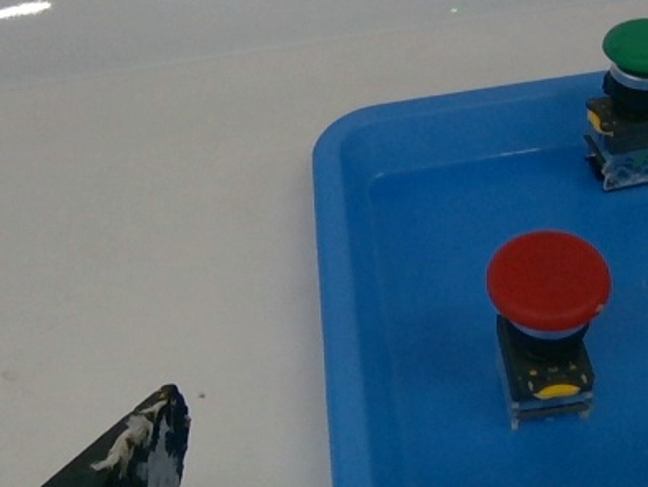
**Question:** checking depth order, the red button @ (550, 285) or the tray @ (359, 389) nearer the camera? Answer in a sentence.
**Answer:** In this photo, of the red button @ (550, 285) and the tray @ (359, 389), the one closer to the camera is the red button.

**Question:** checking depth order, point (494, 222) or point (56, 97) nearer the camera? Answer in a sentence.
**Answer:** In this photo, of point (494, 222) and point (56, 97), the one closer to the camera is point (494, 222).

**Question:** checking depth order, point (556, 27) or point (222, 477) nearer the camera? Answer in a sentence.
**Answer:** In this photo, of point (556, 27) and point (222, 477), the one closer to the camera is point (222, 477).

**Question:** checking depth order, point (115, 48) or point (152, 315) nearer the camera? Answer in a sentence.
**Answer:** In this photo, of point (115, 48) and point (152, 315), the one closer to the camera is point (152, 315).

